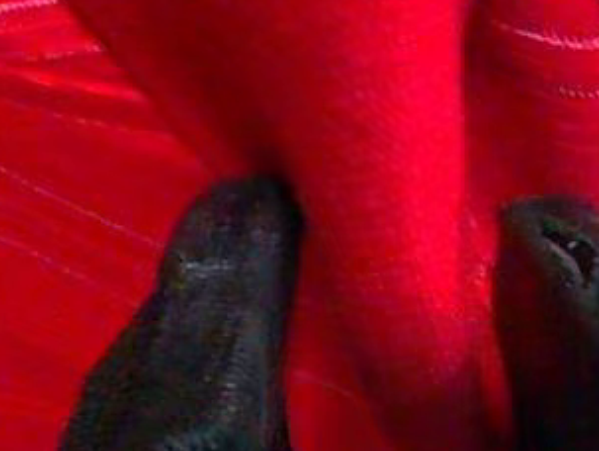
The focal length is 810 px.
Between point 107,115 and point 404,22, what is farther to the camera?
point 107,115

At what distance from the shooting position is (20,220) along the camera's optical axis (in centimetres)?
12.5

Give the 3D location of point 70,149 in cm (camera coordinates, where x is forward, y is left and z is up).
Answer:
(11.2, 3.1, 1.1)

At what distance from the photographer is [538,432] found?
0.264 feet

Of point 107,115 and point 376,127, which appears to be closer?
point 376,127

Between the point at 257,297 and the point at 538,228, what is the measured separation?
0.101ft

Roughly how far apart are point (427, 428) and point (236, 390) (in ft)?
0.10

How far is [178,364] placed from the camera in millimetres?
65

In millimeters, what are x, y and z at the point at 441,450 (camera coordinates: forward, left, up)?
(86, -15, -23)

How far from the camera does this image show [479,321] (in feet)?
0.29

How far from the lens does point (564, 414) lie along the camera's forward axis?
74mm

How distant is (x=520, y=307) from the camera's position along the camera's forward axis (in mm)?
84

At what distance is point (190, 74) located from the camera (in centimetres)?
9.2

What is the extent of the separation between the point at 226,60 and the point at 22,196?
51 mm

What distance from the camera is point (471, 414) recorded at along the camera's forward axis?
0.279 ft

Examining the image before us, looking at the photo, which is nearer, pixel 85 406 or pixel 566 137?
pixel 85 406

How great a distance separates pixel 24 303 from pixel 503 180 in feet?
0.27

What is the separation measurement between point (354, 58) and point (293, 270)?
2.2 centimetres

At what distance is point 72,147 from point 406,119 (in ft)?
0.18

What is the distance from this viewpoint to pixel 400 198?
7.9 cm

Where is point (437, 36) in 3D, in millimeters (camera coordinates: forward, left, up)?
(76, -13, 18)
